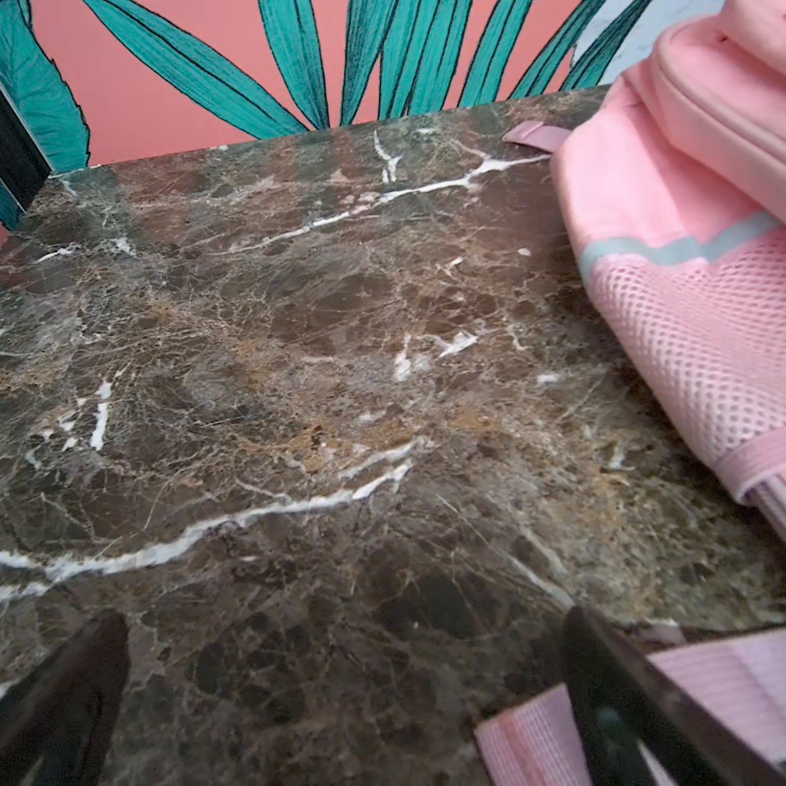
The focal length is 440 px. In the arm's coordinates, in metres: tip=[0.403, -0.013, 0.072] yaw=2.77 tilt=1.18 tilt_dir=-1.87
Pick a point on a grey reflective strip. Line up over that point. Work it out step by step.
Grey reflective strip: pixel (681, 249)
Where the gripper would land: (364, 681)
Offset right in the image ~ 0.137 m
Offset up in the image ~ 0.127 m
Image right, in the arm's axes = (cos(yaw), sin(yaw)) = (cos(2.77), sin(2.77)) = (-0.932, 0.363)
Image up, in the arm's axes = (-sin(yaw), cos(yaw)) = (-0.363, -0.932)
Move = offset right * image right + offset up * image up = 0.137 * (-0.932, 0.363) + 0.127 * (-0.363, -0.932) = (-0.174, -0.069) m
New position = tip + move = (0.403, -0.013) + (-0.174, -0.069) = (0.229, -0.082) m
Length of the move = sqrt((-0.174)**2 + (-0.069)**2) = 0.187 m
Lined up already (within 0.02 m)? 0.187 >= 0.02, so no
